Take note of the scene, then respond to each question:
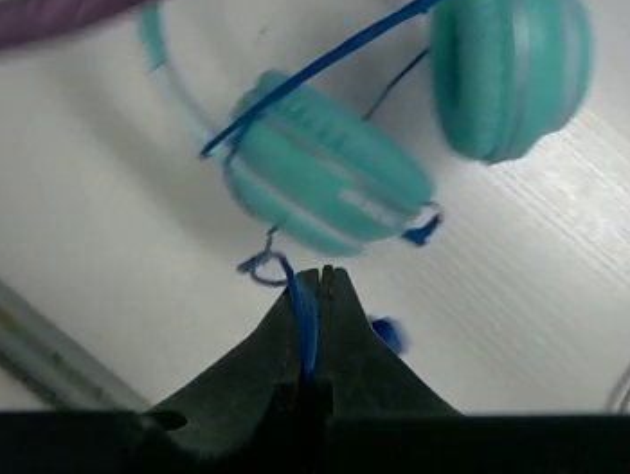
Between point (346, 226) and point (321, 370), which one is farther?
point (346, 226)

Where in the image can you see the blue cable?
(371, 33)

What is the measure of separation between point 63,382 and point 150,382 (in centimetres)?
4.5

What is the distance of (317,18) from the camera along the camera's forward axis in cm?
38.1

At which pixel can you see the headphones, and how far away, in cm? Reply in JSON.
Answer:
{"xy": [497, 51], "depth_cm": 26.5}

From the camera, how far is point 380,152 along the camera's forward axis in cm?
27.2

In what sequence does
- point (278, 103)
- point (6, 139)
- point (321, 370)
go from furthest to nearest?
point (6, 139) → point (278, 103) → point (321, 370)

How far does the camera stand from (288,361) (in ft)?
0.316

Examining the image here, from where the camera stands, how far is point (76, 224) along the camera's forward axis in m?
0.381

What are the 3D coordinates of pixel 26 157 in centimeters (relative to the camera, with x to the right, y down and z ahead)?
(-15.2, -4.2, 37.9)

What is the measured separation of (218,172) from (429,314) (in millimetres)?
137

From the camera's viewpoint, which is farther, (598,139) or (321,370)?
(598,139)

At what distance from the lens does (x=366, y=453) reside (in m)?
0.033

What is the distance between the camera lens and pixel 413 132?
38.5 centimetres

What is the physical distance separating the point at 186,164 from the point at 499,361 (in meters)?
0.200

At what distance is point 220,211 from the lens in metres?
0.383

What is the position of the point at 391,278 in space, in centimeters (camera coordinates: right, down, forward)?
(4.2, 2.2, 38.7)

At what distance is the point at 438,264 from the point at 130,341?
0.169 m

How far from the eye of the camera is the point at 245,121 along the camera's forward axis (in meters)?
0.276
